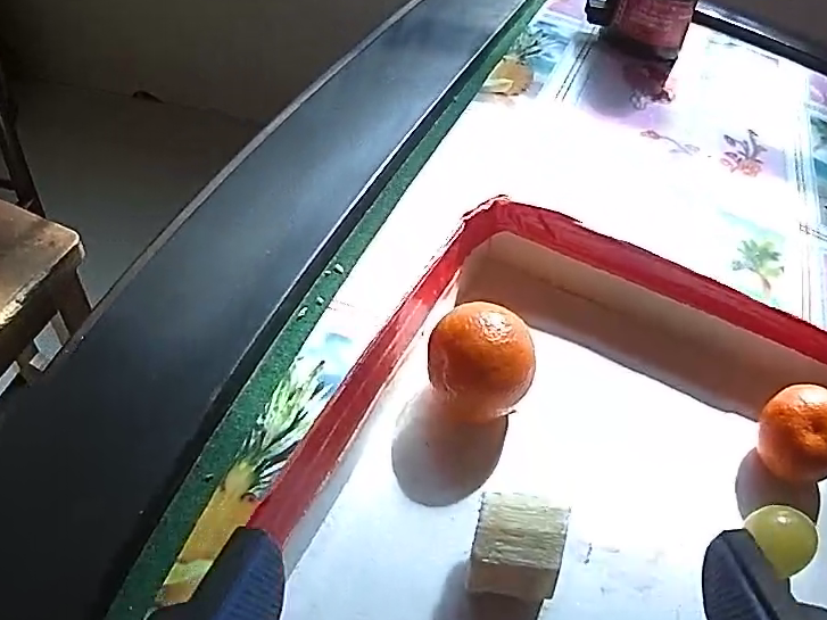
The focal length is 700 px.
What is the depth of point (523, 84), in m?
0.38
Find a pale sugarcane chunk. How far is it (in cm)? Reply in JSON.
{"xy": [515, 550], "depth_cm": 17.9}
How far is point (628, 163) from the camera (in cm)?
34.5
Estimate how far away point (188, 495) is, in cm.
20.1
